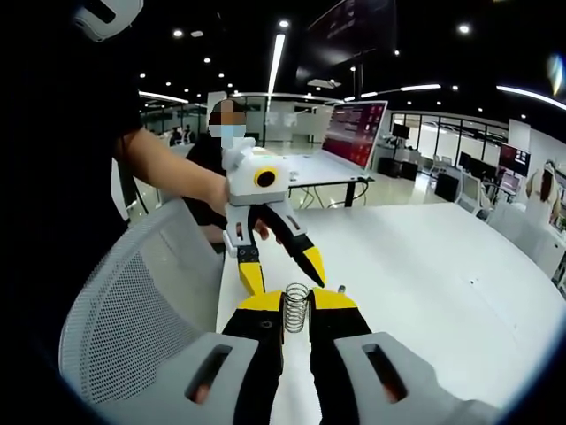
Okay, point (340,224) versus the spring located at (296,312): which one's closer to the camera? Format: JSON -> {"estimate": "spring located at (296,312)"}
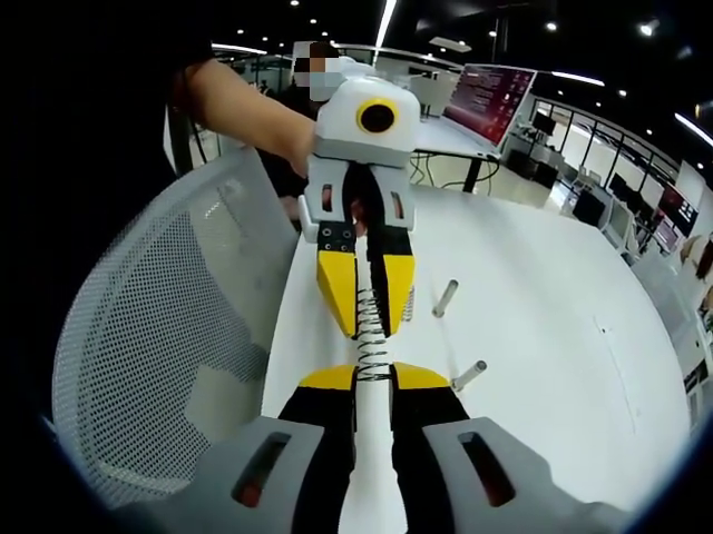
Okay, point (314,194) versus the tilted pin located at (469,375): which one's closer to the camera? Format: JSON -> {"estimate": "point (314,194)"}
